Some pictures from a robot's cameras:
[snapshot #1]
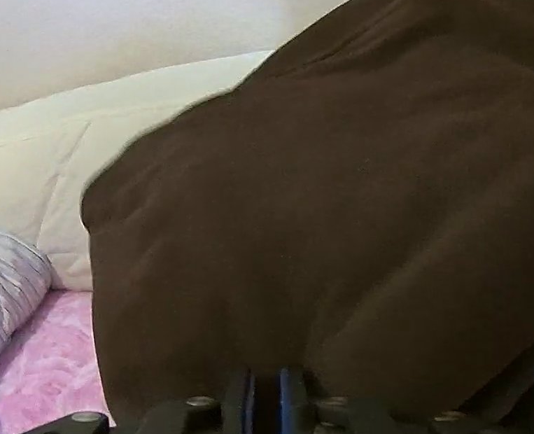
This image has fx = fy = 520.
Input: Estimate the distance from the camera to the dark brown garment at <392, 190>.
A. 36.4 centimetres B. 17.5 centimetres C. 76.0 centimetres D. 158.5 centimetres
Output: B
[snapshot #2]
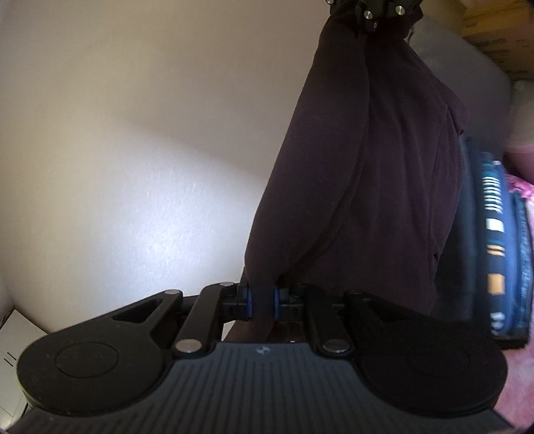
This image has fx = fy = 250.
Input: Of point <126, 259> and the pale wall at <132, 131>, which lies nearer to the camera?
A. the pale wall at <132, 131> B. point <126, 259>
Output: A
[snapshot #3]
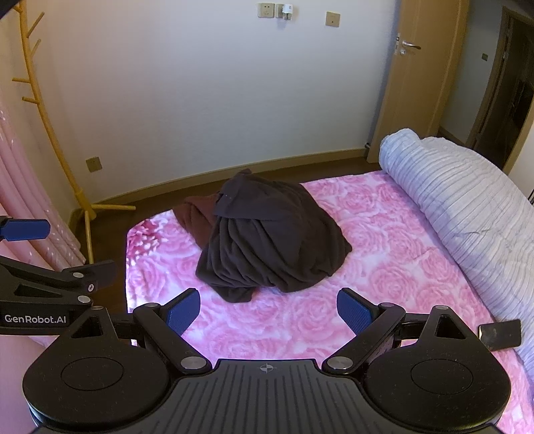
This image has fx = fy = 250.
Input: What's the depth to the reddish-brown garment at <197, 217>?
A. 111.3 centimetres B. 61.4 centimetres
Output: B
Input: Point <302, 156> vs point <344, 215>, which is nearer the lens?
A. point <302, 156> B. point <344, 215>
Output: B
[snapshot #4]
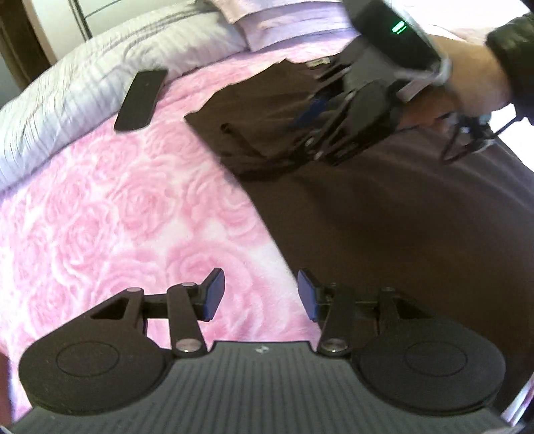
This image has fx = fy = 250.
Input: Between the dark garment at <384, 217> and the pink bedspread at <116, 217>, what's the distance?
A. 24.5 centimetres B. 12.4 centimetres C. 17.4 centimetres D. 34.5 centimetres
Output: D
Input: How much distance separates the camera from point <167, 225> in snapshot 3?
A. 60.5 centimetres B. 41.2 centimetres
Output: A
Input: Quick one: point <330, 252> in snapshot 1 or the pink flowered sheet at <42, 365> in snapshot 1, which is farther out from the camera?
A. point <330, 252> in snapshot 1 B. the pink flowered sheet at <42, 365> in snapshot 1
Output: B
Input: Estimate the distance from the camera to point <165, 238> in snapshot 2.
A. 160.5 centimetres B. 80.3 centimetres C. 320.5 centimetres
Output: B
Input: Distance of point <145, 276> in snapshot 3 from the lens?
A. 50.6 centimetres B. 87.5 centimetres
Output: A
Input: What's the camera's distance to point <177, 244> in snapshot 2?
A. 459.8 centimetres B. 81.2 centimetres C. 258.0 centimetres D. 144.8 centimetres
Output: B
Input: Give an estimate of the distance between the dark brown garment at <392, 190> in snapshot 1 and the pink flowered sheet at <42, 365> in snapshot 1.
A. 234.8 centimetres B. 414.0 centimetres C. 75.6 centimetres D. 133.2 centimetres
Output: C
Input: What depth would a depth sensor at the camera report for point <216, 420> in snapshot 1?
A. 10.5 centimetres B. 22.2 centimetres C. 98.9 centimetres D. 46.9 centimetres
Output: A
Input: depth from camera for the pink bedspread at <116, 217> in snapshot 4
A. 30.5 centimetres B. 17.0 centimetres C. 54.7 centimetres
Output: A
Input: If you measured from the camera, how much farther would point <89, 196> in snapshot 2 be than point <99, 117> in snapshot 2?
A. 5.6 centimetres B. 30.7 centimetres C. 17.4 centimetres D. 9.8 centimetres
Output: D
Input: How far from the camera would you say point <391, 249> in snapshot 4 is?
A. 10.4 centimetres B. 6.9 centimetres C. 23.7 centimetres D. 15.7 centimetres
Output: C
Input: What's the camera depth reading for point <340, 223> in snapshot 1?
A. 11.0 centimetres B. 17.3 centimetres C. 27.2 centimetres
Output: B
